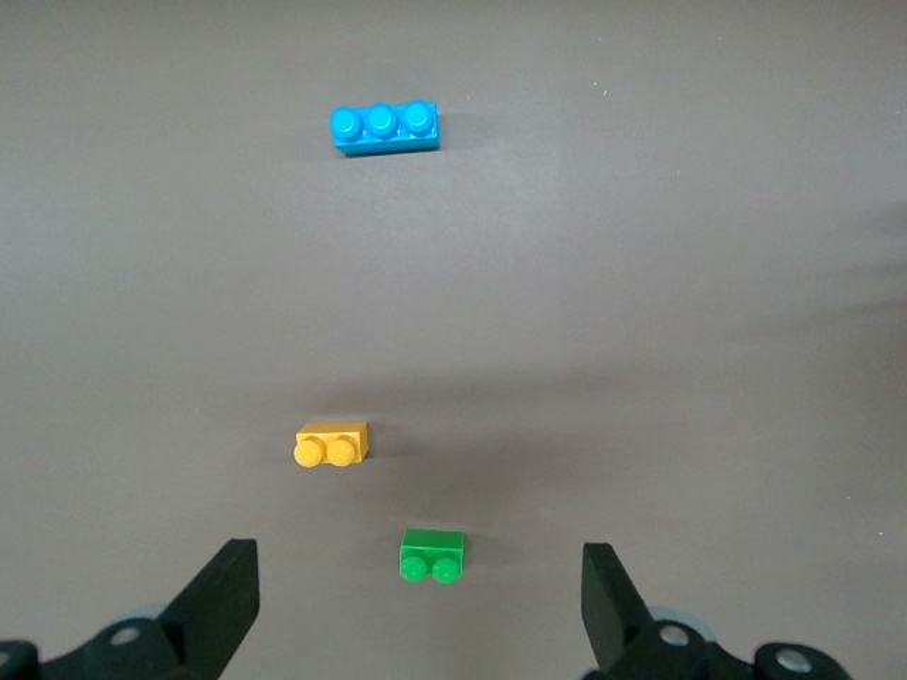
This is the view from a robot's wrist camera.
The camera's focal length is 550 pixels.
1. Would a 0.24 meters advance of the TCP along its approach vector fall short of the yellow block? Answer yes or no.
Yes.
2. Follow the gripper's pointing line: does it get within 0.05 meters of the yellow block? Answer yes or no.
No.
